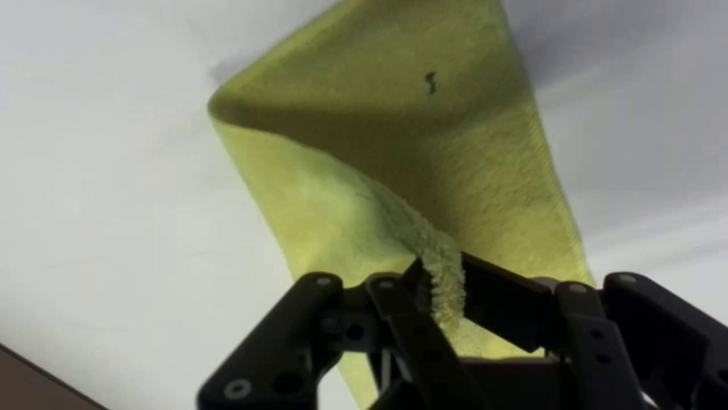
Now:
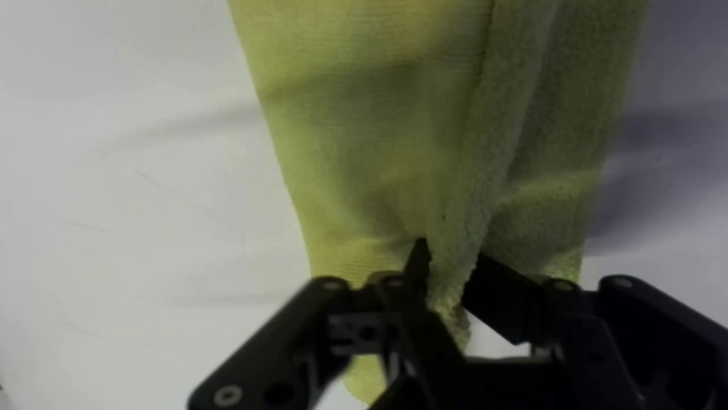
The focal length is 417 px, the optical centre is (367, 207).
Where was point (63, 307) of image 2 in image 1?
out of view
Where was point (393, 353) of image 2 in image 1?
on the gripper
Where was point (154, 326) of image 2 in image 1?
out of view
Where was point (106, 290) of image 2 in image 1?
out of view
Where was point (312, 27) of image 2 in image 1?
hidden
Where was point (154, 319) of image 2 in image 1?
out of view
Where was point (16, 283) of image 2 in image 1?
out of view
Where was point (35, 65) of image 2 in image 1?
hidden
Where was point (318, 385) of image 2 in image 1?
on the gripper
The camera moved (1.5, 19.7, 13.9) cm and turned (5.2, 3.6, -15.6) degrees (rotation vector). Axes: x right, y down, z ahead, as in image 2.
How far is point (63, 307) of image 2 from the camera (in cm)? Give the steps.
Match in image 1: out of view, so can't triangulate
Depth ~ 24.7 cm
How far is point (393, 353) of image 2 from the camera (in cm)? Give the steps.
Match in image 1: it moves with the camera, so can't triangulate
Depth ~ 10.8 cm
